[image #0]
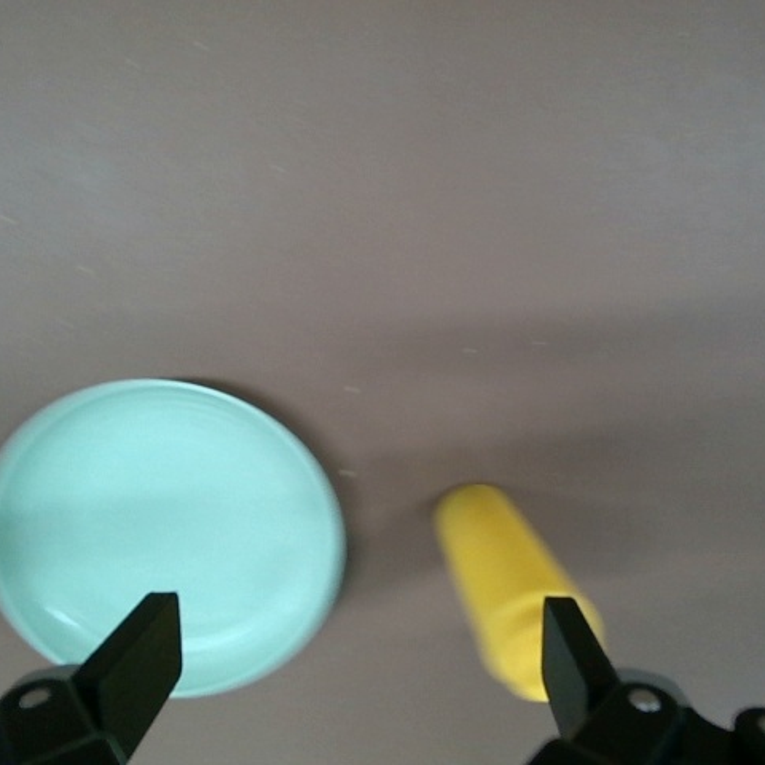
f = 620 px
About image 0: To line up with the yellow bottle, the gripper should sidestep right.
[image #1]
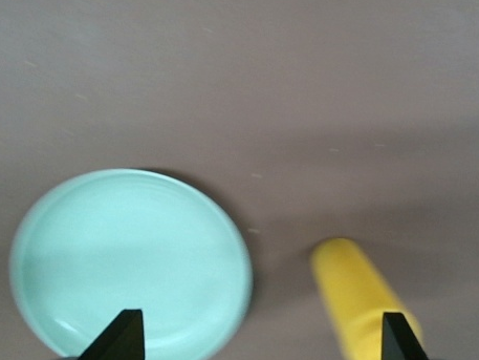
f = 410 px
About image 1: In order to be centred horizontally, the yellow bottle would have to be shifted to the left.
